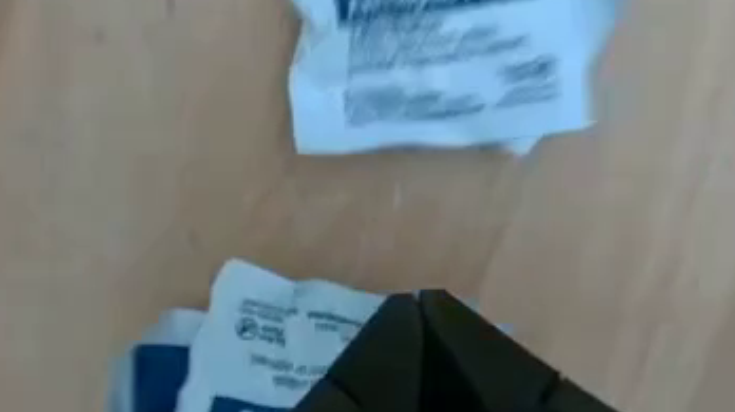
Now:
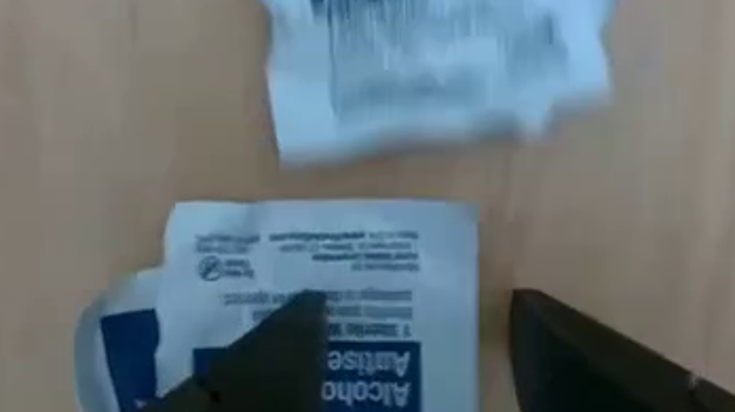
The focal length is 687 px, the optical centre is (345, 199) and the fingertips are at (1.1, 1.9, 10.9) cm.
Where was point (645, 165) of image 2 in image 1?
[612, 190]
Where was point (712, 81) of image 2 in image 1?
[676, 124]
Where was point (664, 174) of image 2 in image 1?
[625, 201]
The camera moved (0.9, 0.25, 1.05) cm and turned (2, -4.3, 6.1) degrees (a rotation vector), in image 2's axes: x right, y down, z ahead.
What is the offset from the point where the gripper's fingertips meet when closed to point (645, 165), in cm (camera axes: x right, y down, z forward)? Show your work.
Same point in image 1: (612, 190)
Lens distortion: small
Without the rotation = (612, 190) rotated by (-2, 4.3, -6.1) degrees = (672, 182)
Parallax in x = 672 - 645 = 27 px
Pixels from centre = 672 - 345 = 327 px
Depth = (focal length · move right - pixels from centre · move ahead) / parallax = (687 · 0.9 - 327 · 1.05) / 27 = (618.3 - 343.35) / 27 = 274.95 / 27 = 10.2 cm
Right of the camera = (x - centre x) · depth / focal length = (645 - 345) · 10.2 / 687 = 4.5 cm
Down from the camera = (y - centre y) · depth / focal length = (165 - 199) · 10.2 / 687 = -0.5 cm
Offset = (right, down, depth) - fingertips = (4.5, -0.5, 10.2) - (1.1, 1.9, 10.9) = (3.4, -2.4, -0.7) cm
Would the fingertips close on that exact spot? no
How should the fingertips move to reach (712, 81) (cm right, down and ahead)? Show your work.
Same point in image 1: (676, 124)
Lens distortion: small
Without the rotation = (676, 124) rotated by (-2, 4.3, -6.1) degrees = (731, 107)
Parallax in y = 107 - 81 = 26 px
Pixels from centre = 107 - 199 = -92 px
Depth = (focal length · move down - pixels from centre · move ahead) / parallax = (687 · 0.25 - (-92) · 1.05) / 26 = (171.75 - (-96.6)) / 26 = 268.35 / 26 = 10.3 cm
Right of the camera = (x - centre x) · depth / focal length = (712 - 345) · 10.3 / 687 = 5.5 cm
Down from the camera = (y - centre y) · depth / focal length = (81 - 199) · 10.3 / 687 = -1.8 cm
Offset = (right, down, depth) - fingertips = (5.5, -1.8, 10.3) - (1.1, 1.9, 10.9) = (4.4, -3.7, -0.6) cm
Would the fingertips close on that exact spot? no
